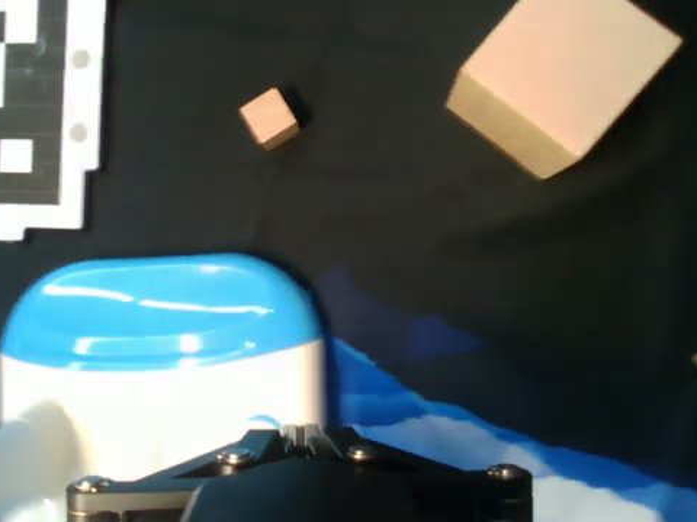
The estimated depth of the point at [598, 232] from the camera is 0.318 meters.
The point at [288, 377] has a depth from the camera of 0.300 meters.
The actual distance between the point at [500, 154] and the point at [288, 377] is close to 0.147 meters.
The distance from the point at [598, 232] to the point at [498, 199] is 0.049 meters.
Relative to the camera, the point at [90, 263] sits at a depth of 0.315 meters.
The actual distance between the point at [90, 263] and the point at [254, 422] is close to 0.112 meters.
